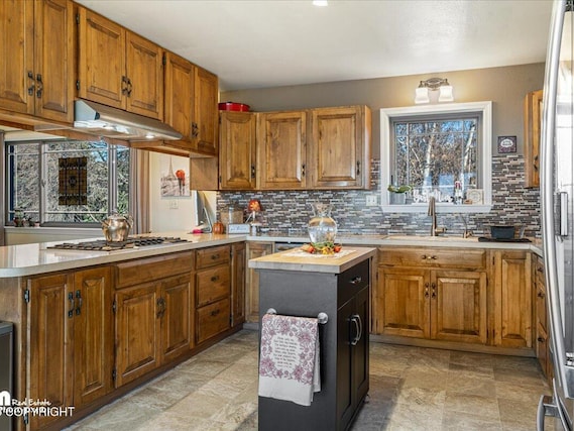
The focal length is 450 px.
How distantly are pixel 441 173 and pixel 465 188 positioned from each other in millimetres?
270

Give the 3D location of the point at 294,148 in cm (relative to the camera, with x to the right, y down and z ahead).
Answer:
(7, -66, 449)

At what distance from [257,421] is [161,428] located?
514 millimetres

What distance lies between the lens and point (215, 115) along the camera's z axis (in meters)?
4.52

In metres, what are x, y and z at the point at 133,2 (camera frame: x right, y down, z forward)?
(-0.99, -1.37, 2.90)

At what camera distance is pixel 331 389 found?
6.86 feet

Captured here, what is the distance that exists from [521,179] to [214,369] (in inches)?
123

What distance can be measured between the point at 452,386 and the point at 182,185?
3.51m

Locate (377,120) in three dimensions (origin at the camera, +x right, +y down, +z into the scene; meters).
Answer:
(0.91, -0.95, 4.52)

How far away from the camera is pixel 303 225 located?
4.79 metres

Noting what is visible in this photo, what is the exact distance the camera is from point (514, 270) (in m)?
3.57

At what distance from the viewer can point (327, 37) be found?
3.48m

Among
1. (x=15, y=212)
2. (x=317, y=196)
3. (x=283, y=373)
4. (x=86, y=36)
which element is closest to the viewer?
(x=283, y=373)

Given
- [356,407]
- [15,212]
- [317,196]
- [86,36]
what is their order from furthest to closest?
[15,212] → [317,196] → [86,36] → [356,407]

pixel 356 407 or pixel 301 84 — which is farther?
pixel 301 84

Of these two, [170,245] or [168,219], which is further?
[168,219]

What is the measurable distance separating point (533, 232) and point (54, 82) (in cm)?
398

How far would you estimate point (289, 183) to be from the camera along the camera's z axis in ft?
14.8

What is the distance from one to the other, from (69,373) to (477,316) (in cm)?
299

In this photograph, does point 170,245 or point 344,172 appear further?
point 344,172

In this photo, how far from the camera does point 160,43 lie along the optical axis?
366cm

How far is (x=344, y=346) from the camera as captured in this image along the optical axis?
7.20 feet

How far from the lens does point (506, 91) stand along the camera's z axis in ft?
13.6
